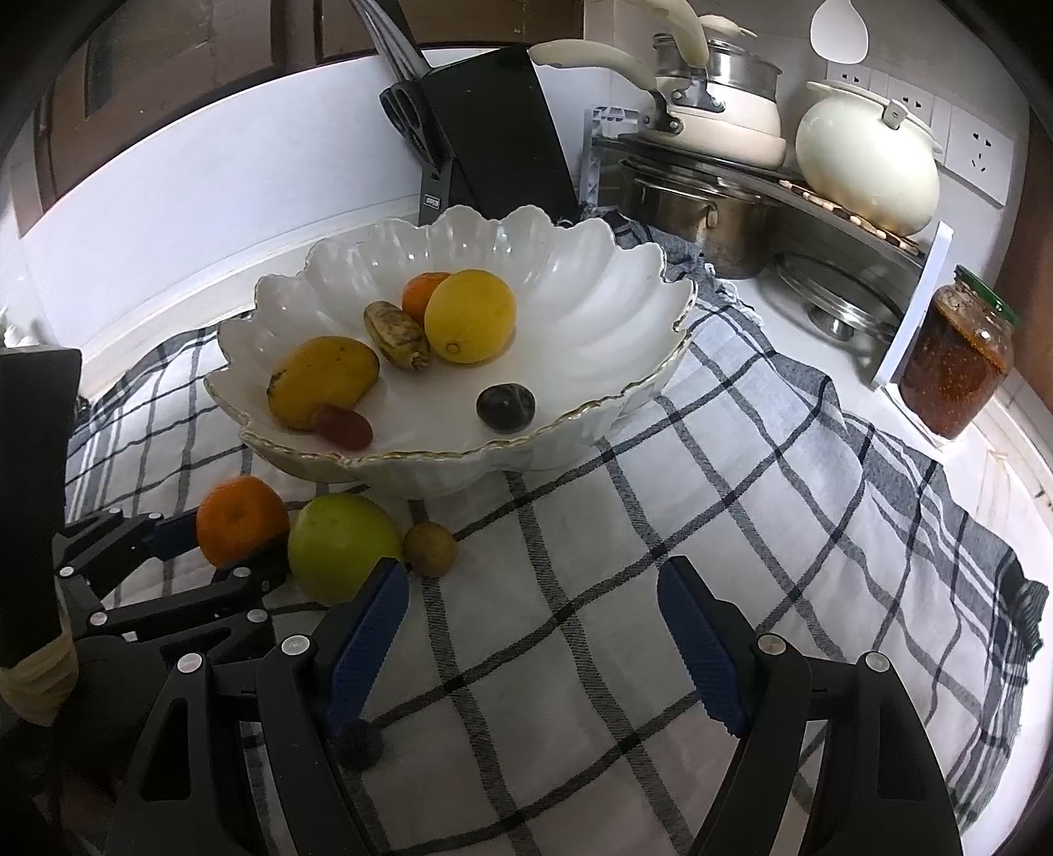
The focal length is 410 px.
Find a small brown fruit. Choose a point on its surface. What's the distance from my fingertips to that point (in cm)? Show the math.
Where the fingertips would meet: pixel (536, 564), depth ≈ 12.9 cm
Small brown fruit: pixel (430, 548), depth ≈ 15.9 cm
Forward = object depth - fingertip depth = 15.9 - 12.9 = 3.0 cm
Right of the fingertips ≈ -4.3 cm
Down from the fingertips ≈ 0.3 cm
Straight-line distance = sqrt(forward^2 + right^2 + down^2) = sqrt(3.0^2 + (-4.3)^2 + 0.3^2) = 5.3 cm
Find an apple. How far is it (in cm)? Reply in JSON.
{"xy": [343, 547], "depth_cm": 13.6}
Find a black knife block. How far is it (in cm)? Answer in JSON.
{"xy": [494, 139], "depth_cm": 28.3}
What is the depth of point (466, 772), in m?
0.11
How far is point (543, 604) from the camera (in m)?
0.16
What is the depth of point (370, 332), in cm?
24.9
